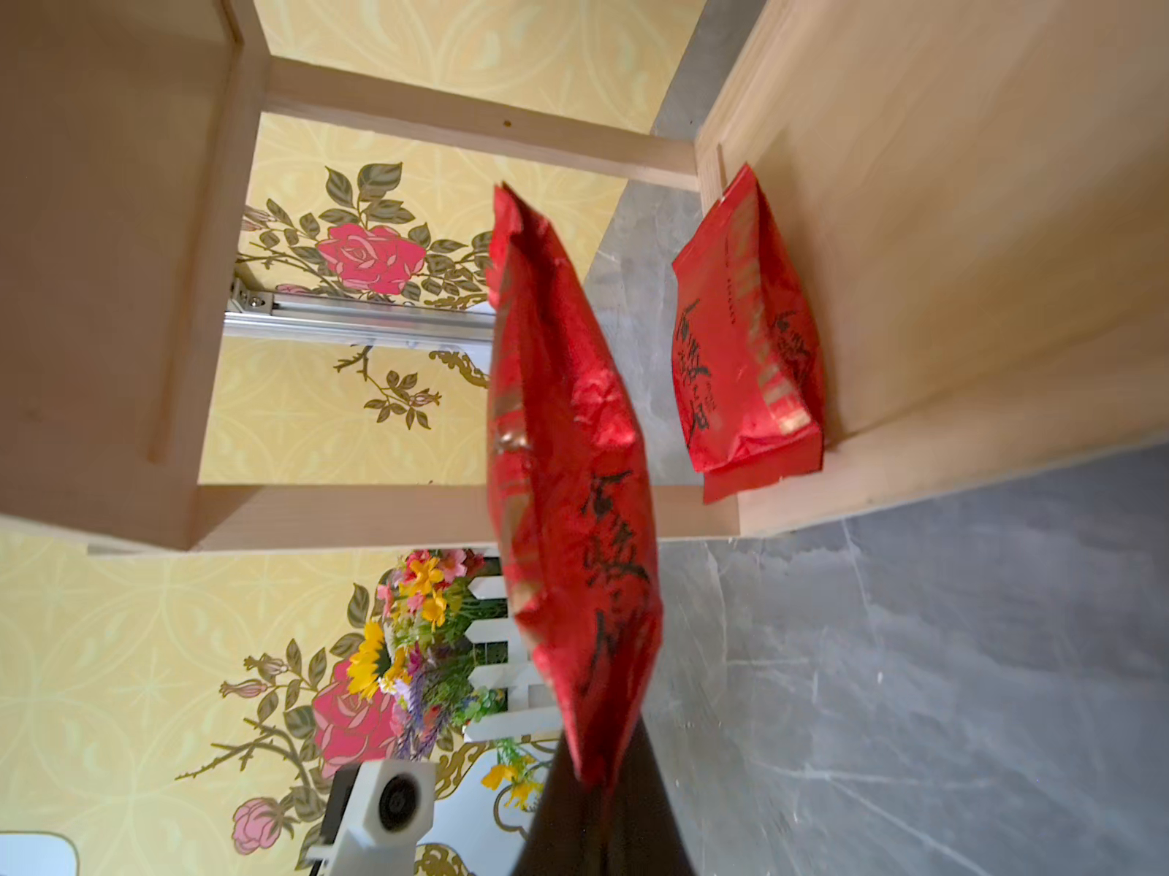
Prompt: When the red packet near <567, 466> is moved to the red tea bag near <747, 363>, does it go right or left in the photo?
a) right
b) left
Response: a) right

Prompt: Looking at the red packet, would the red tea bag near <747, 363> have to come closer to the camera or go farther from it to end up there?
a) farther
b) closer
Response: b) closer

